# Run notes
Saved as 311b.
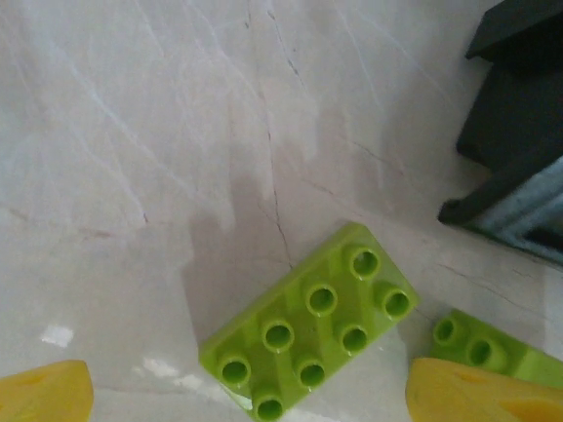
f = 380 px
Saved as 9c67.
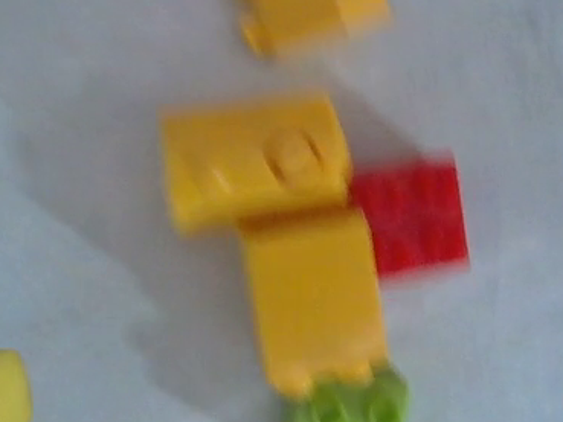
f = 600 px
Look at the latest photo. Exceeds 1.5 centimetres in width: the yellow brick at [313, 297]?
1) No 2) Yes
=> 2
